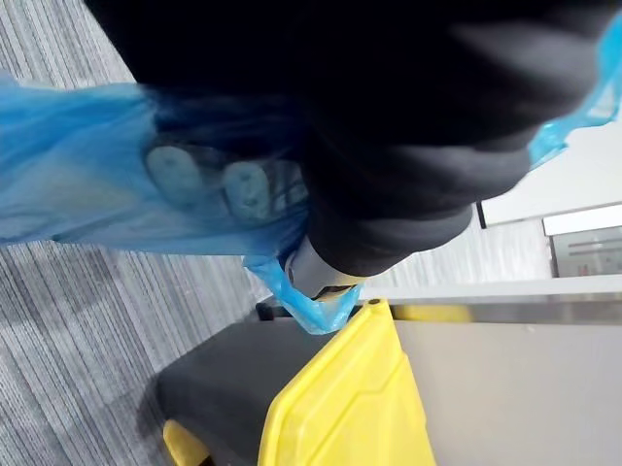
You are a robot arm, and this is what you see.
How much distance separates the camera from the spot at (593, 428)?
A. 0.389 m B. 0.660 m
A
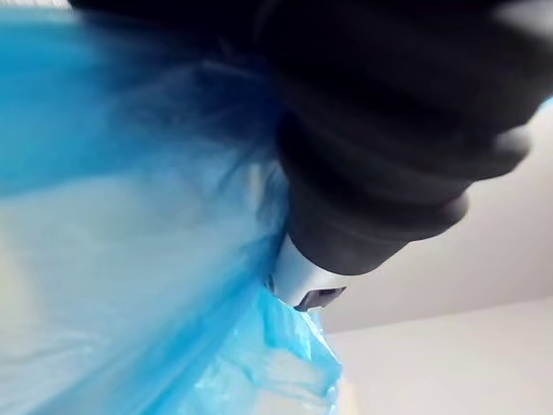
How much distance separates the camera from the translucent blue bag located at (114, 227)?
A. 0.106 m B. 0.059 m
A
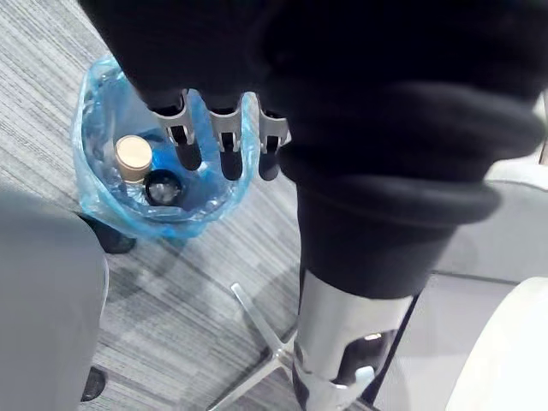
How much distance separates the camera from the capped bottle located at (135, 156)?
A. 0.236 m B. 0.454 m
B
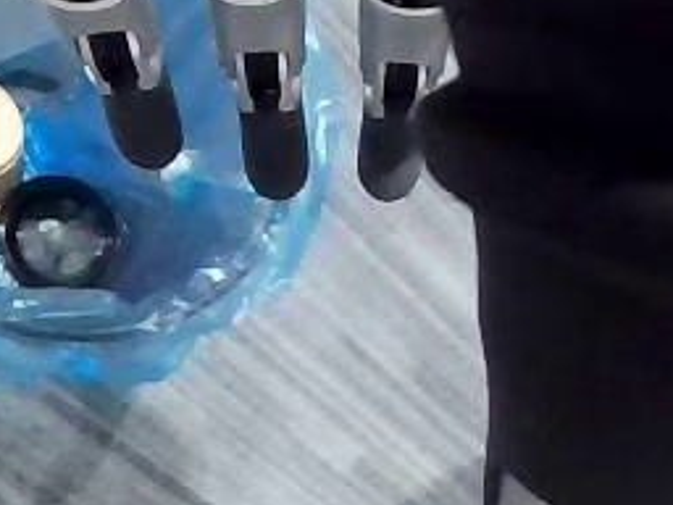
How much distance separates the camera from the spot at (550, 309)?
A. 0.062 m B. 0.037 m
A
